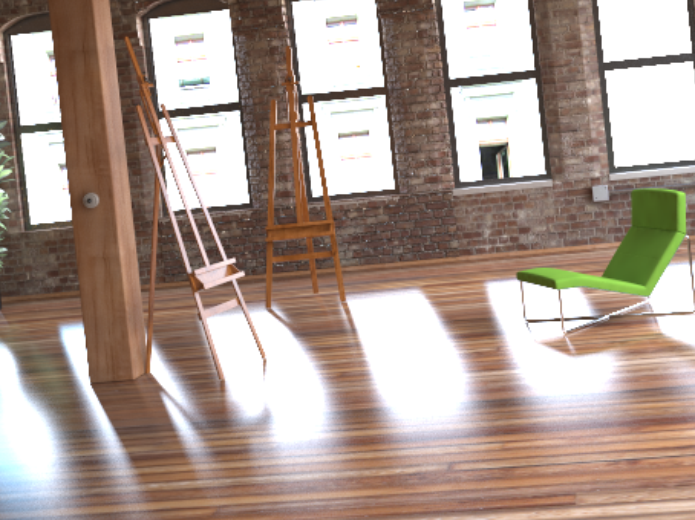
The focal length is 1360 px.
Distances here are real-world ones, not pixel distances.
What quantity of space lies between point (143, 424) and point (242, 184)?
6.42m

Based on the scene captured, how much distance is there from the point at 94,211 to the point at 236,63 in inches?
201

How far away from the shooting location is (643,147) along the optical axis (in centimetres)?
1271

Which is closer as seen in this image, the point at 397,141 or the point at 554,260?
the point at 554,260

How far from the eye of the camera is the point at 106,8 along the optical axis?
856 cm

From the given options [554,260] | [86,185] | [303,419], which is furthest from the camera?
[554,260]

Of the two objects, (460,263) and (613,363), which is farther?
(460,263)

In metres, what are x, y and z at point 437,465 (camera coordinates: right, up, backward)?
(0.38, -0.85, -5.77)

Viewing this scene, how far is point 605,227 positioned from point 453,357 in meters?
4.99

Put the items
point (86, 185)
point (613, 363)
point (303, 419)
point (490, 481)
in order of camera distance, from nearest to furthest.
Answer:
point (490, 481)
point (303, 419)
point (613, 363)
point (86, 185)

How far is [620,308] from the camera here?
362 inches

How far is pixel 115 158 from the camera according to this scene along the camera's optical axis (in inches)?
336

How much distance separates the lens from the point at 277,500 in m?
5.53

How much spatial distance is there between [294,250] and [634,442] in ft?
25.5

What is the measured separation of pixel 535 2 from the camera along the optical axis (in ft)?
41.5

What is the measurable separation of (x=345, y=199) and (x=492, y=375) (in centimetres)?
595

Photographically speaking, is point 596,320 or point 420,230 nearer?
point 596,320

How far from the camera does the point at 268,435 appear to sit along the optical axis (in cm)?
668

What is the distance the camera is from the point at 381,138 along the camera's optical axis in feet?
43.2

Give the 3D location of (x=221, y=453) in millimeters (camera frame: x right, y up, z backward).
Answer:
(-580, -887, -6429)

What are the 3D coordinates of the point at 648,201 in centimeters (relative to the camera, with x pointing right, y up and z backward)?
(200, 39, -894)

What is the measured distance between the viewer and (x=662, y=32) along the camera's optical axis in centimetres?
1256

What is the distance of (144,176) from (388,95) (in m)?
2.55
